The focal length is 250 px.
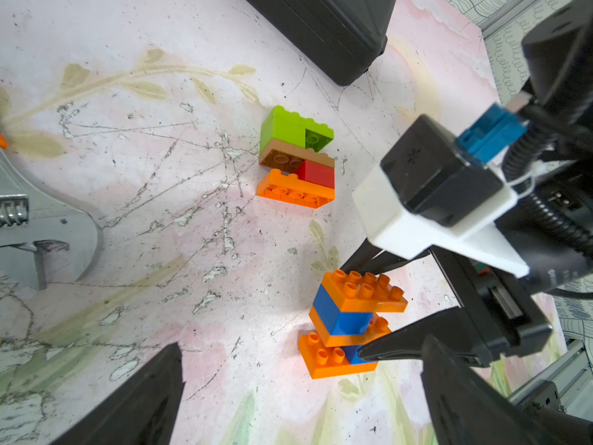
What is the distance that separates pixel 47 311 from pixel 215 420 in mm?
120

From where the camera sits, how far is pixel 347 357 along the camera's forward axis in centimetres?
19.7

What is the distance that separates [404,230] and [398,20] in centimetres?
47.0

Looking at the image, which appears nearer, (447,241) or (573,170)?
(447,241)

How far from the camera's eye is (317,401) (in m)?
0.212

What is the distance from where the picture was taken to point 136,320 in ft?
0.538

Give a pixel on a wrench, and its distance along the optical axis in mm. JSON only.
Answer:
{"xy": [11, 215], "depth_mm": 137}

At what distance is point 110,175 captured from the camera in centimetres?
17.2

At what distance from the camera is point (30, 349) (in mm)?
140

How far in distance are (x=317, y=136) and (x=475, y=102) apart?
18.18 inches

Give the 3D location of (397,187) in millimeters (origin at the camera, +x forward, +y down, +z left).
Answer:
(94, -12, -38)

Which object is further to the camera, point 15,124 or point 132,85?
point 132,85

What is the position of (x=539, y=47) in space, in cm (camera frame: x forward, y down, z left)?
(11.3, -7.8, -11.6)

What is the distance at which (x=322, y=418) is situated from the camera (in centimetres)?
21.1

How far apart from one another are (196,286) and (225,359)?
0.054 metres

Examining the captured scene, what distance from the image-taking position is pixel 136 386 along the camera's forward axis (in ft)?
0.245

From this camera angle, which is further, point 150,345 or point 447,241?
point 150,345

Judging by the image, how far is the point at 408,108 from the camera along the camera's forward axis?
369 mm
